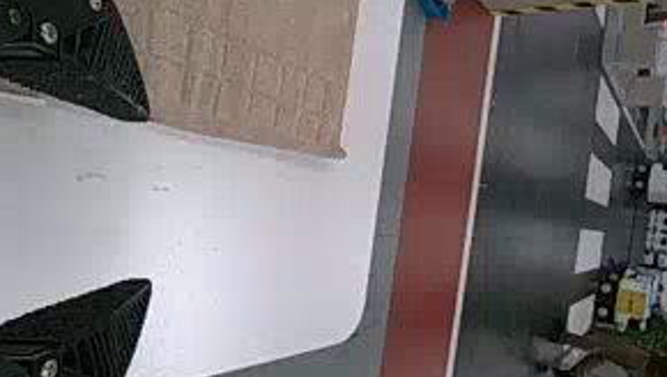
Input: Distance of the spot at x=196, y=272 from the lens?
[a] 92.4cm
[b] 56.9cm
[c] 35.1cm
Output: c
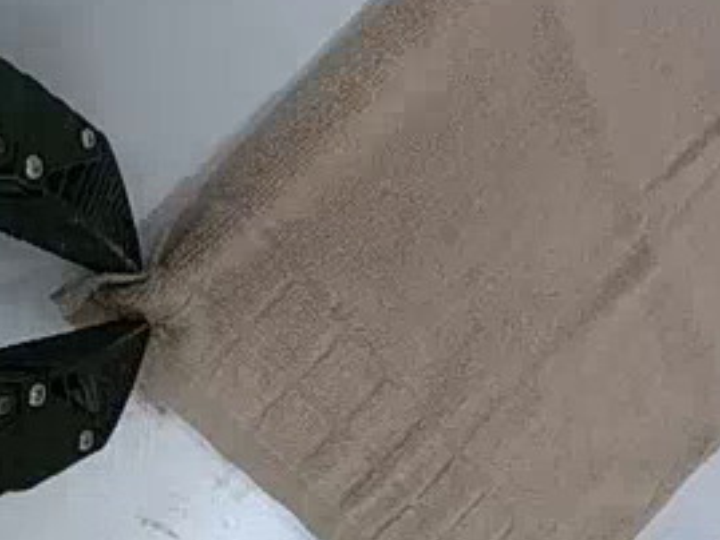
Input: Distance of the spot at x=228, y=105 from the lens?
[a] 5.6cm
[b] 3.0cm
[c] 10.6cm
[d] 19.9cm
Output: d
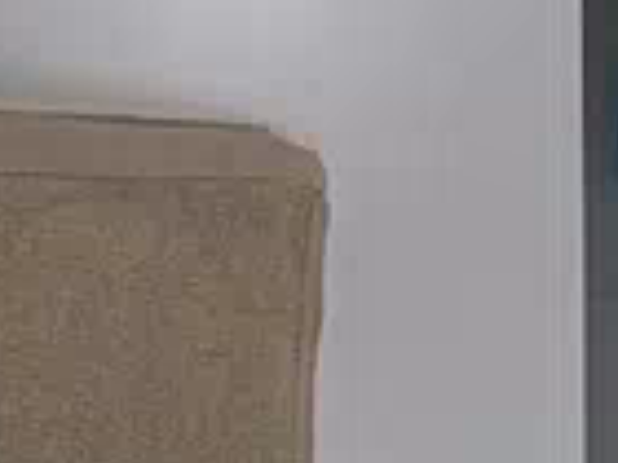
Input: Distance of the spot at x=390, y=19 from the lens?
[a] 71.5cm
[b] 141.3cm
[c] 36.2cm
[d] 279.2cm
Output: c
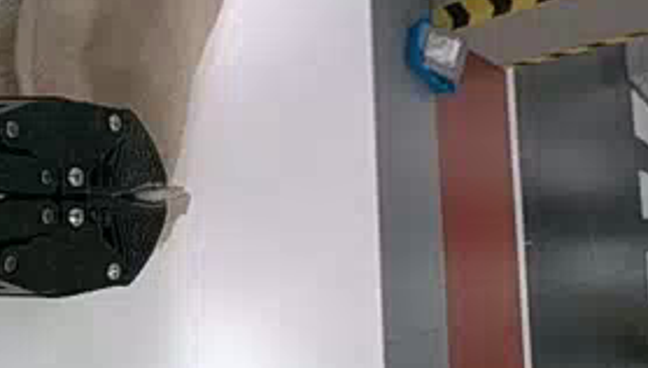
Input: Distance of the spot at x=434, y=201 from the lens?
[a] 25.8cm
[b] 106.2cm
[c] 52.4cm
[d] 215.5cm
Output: d
